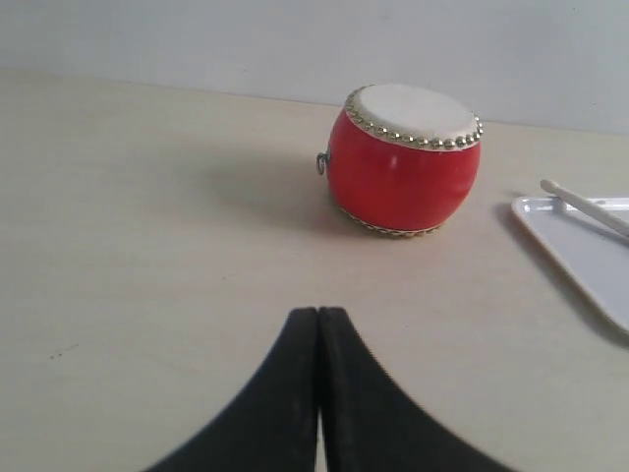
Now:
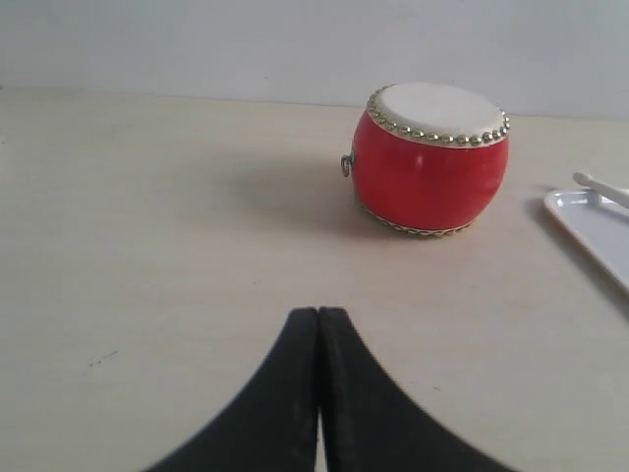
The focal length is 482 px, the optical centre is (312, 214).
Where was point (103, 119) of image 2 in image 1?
[74, 105]
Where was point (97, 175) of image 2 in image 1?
[66, 162]
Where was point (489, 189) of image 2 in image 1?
[460, 192]
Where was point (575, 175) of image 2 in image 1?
[542, 182]
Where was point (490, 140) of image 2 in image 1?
[464, 144]
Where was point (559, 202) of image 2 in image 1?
[526, 207]
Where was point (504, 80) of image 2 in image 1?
[478, 86]
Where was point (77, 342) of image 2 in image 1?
[40, 333]
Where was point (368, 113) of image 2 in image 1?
[345, 112]
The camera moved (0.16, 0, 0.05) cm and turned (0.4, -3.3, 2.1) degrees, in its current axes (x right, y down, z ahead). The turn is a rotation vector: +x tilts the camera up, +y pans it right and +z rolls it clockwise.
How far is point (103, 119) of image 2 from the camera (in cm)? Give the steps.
In image 1: (74, 105)
Lens distortion: small
Corrected for the turn = (74, 105) rotated by (-0.4, 3.3, -2.1) degrees = (104, 119)
Parallax in x = 104 - 103 = 1 px, too small to triangulate
Depth by eye ~ 58.5 cm
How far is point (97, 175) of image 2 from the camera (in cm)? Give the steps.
In image 1: (66, 162)
Lens distortion: small
Corrected for the turn = (66, 162) rotated by (-0.4, 3.3, -2.1) degrees = (99, 175)
Parallax in x = 99 - 97 = 2 px, too small to triangulate
Depth by eye ~ 48.3 cm
